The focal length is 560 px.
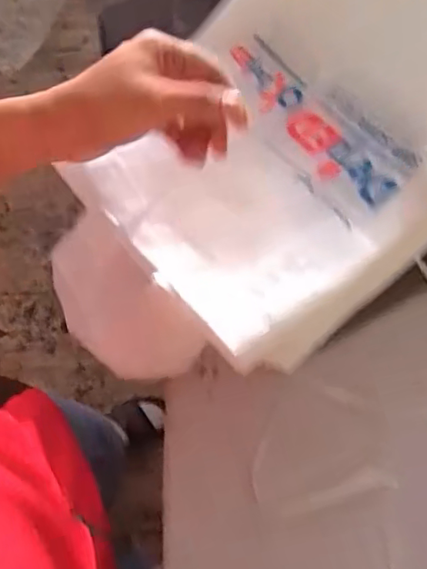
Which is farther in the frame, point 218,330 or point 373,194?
point 373,194

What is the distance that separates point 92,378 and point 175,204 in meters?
0.942

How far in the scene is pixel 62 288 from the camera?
594 millimetres

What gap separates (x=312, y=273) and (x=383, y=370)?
8.23 inches

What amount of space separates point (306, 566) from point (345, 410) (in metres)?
0.171

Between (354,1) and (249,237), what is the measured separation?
259 millimetres

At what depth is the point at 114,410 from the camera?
133.3 centimetres

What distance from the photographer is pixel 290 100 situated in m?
0.572

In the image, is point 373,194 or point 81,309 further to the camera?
point 81,309

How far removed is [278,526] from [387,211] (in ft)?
1.124

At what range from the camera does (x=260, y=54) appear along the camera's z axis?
0.594 m

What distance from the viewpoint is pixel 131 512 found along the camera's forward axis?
1229mm

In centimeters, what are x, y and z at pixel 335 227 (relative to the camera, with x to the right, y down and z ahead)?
(10.4, -4.7, 50.9)

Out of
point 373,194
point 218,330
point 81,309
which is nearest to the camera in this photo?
point 218,330

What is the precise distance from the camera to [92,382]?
1381 millimetres

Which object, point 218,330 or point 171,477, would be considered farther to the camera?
point 171,477

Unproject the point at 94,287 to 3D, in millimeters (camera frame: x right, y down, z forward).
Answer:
(-125, 6, 574)

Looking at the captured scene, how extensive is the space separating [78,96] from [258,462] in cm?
40.0

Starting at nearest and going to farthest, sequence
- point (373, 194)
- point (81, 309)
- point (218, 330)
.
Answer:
point (218, 330) → point (373, 194) → point (81, 309)

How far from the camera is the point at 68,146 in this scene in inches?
15.27

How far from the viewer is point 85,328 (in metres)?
0.590

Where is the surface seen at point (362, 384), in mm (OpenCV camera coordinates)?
(161, 113, 627)

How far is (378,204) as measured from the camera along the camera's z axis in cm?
52.1
